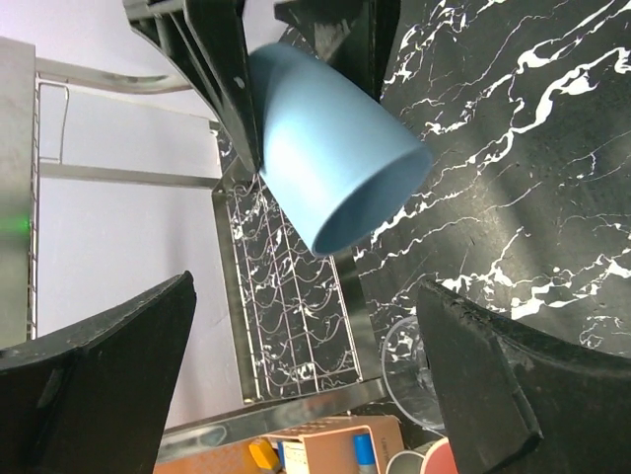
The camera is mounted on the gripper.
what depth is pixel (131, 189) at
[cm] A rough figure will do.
76 cm.

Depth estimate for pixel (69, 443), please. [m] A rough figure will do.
0.07 m.

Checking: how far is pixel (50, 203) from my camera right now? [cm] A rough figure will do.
67 cm.

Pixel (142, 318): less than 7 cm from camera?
No.

